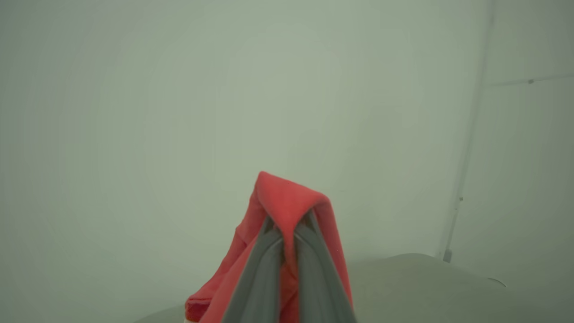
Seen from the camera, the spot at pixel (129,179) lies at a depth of 0.507 m.
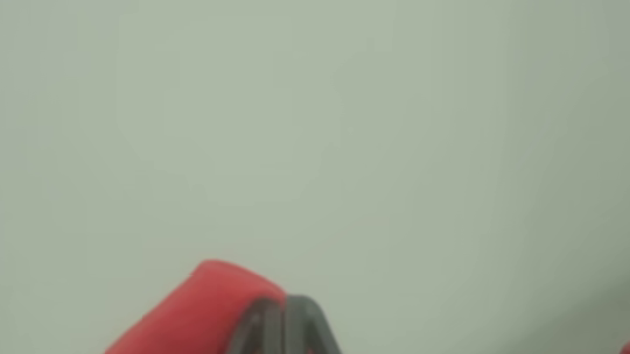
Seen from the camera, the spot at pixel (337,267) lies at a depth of 0.721 m.
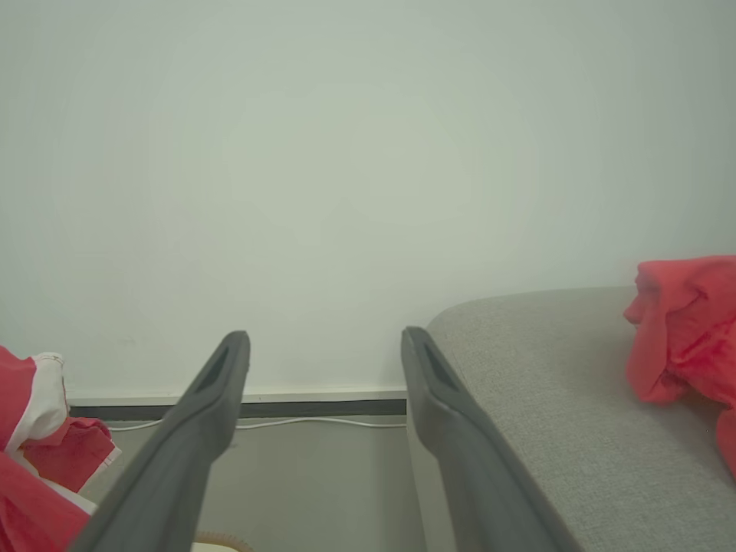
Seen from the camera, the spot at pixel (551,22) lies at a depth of 0.549 m.
